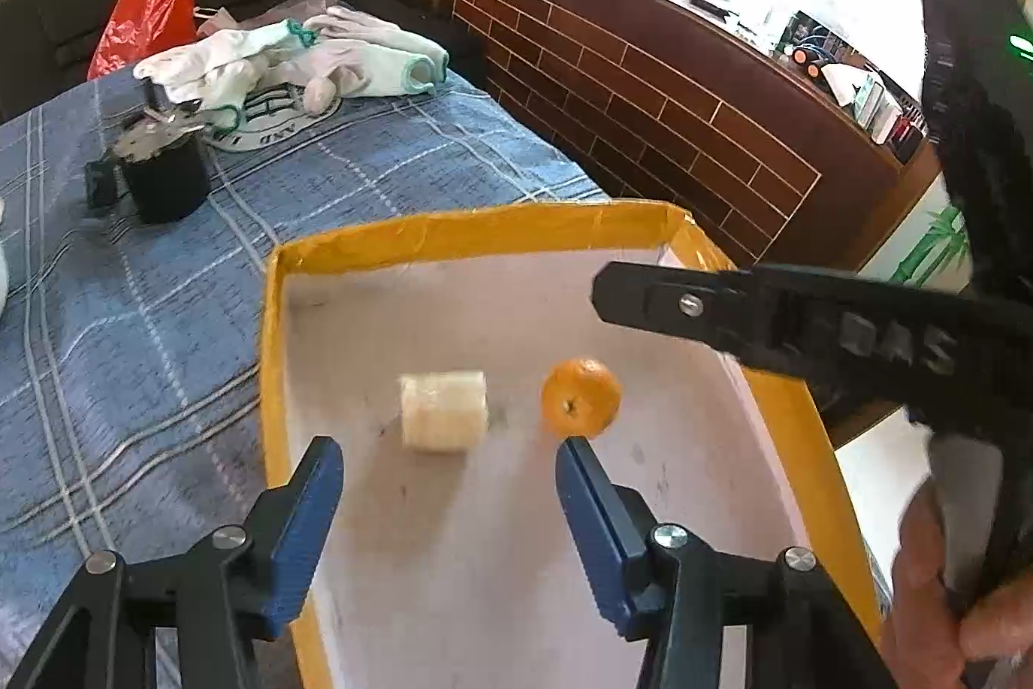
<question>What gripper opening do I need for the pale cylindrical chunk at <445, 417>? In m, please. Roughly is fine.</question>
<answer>0.03 metres</answer>
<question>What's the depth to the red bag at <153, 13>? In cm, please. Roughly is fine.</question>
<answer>56 centimetres</answer>
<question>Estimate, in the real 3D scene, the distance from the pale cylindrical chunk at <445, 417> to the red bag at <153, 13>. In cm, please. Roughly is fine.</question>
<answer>88 centimetres</answer>
